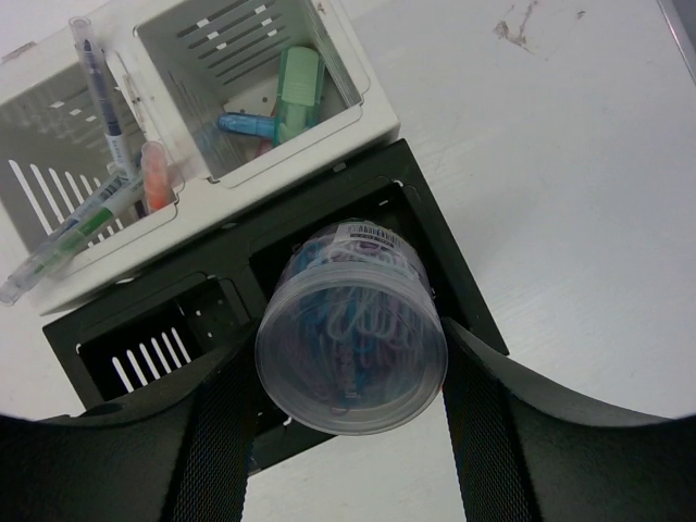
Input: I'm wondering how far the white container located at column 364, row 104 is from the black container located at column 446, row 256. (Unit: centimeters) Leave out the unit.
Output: 7.4
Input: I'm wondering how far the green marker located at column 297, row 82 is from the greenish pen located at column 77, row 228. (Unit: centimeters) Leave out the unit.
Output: 14.1
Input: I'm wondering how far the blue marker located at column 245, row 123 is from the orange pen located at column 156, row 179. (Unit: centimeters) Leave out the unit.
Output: 8.8
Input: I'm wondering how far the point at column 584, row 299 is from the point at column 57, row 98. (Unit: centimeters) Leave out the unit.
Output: 34.8
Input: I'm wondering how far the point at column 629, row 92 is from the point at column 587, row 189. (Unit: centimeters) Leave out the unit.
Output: 7.4
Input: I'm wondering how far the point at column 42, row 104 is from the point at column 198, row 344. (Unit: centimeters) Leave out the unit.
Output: 17.1
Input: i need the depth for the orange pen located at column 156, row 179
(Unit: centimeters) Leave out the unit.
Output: 17.9
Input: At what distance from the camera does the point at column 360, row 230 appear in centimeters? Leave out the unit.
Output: 15.8
